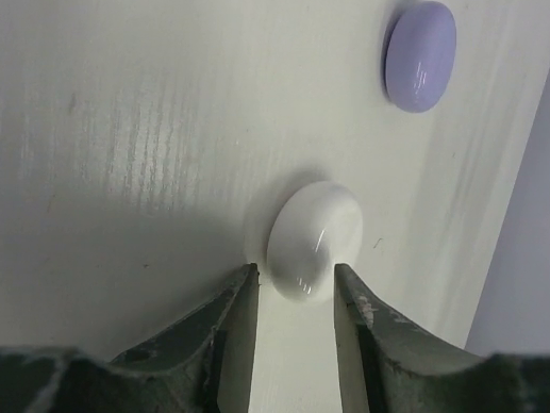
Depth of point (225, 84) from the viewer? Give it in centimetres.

11.8 cm.

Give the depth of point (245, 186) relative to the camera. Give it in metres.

0.137 m.

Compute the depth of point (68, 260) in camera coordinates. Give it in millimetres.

96 mm.

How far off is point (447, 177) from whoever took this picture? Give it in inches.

12.5 in.

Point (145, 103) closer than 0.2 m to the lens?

Yes.

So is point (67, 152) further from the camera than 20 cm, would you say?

No.

